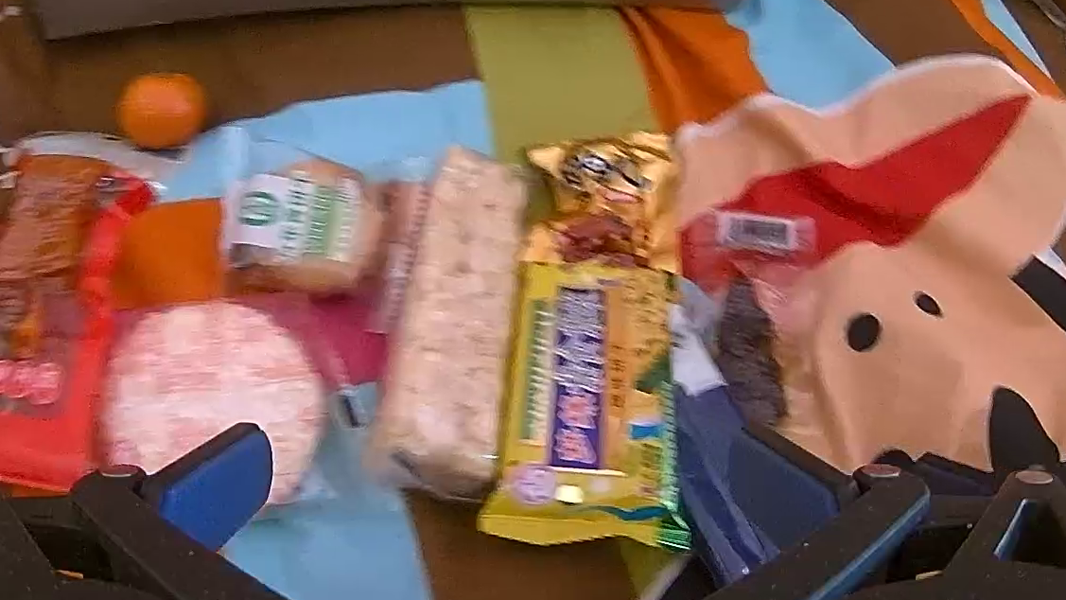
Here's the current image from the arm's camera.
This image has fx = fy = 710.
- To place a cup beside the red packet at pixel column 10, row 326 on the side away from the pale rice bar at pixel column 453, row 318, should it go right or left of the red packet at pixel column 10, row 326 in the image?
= left
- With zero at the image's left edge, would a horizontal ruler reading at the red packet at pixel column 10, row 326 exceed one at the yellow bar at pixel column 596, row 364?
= no
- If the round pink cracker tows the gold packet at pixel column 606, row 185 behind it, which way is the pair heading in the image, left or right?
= left
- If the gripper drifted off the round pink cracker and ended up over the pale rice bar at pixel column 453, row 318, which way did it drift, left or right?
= right
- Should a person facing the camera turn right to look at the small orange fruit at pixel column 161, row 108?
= yes
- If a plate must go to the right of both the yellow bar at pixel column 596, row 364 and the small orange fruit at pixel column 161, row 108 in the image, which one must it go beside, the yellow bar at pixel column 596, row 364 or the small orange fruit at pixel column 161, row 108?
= the yellow bar
